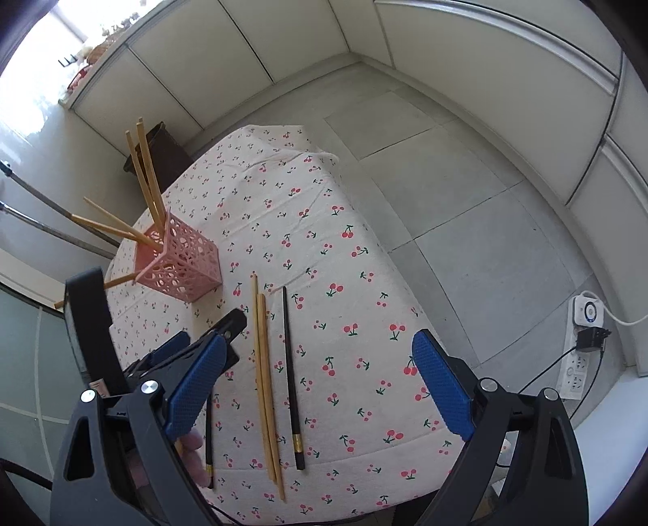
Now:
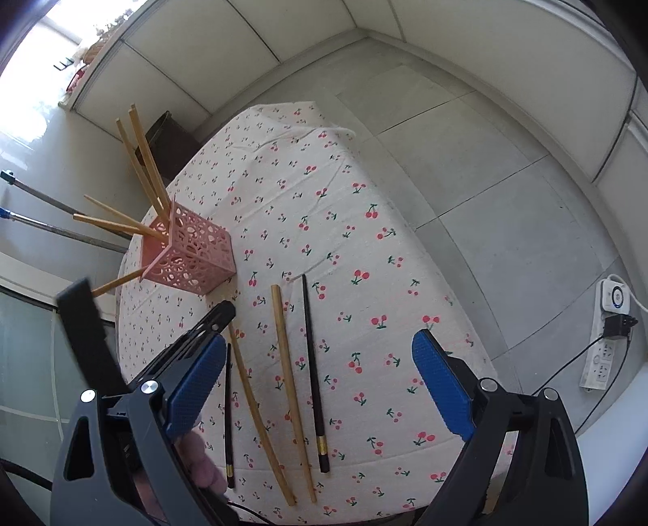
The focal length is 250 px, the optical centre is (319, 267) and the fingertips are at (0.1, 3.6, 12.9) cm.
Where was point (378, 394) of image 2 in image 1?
[350, 395]
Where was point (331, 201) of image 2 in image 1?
[311, 221]
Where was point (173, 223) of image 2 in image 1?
[168, 232]
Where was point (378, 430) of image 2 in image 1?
[349, 429]
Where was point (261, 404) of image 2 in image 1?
[241, 405]
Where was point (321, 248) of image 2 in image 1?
[301, 263]
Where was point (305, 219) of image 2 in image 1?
[287, 236]
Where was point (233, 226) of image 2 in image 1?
[221, 240]
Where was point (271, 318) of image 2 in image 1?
[253, 325]
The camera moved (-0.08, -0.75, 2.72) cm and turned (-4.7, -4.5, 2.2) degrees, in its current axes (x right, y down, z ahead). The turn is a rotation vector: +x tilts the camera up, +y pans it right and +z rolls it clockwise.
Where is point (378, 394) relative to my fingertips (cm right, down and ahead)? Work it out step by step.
Same point in image 1: (350, 395)
Lens distortion: significant, but it mostly cancels in the depth
With the camera's turn undone = (350, 395) rotated by (4.7, 4.5, -2.2) degrees = (373, 370)
Shift in y = 370 − 394 = -24 px
Pixels from centre = 370 − 267 = 103 px
Depth = (focal length × move down − pixels from centre × move ahead) ÷ shift = (250 × (-0.75) − 103 × 2.72) ÷ (-24) = (-187.5 − 280.16) ÷ (-24) = -467.66 ÷ (-24) = 19.5 cm
Right of the camera ≈ 5.2 cm
Down from the camera ≈ 11.2 cm
From the fingertips = (right, down, depth) − fingertips = (5.2, 11.2, 19.5) − (0.1, 3.6, 12.9) = (5.1, 7.6, 6.6) cm
Between the fingers? no
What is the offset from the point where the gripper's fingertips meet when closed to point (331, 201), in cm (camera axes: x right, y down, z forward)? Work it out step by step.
Same point in image 1: (311, 221)
Lens distortion: small
With the camera's turn undone = (311, 221) rotated by (4.7, 4.5, -2.2) degrees = (328, 199)
Shift in x = 328 − 331 = -3 px, too small to triangulate
Estimated depth ≈ 26.6 cm
Right of the camera = (x − centre x) × depth ÷ focal length = (331 − 319) × 26.6 ÷ 250 = 1.3 cm
Down from the camera = (y − centre y) × depth ÷ focal length = (201 − 267) × 26.6 ÷ 250 = -7.0 cm
From the fingertips = (right, down, depth) − fingertips = (1.3, -7.0, 26.6) − (0.1, 3.6, 12.9) = (1.2, -10.6, 13.7) cm
Between the fingers? no
